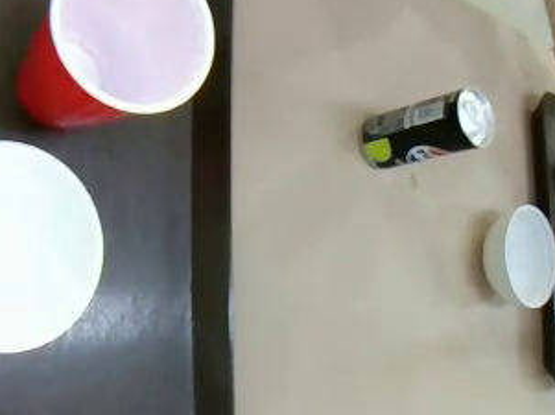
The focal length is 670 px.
From where the picture was taken, the spot at x=421, y=329 is about sixty-nine centimetres away.
The spot at x=336, y=367 and the spot at x=421, y=329 sit about fifteen centimetres from each other.
In this image, the depth of the spot at x=118, y=34 is roughly forty-three centimetres.
The spot at x=436, y=141 has a depth from the camera of fifty-seven centimetres.
The estimated distance from the spot at x=436, y=141 to the spot at x=205, y=279 is twenty-four centimetres.
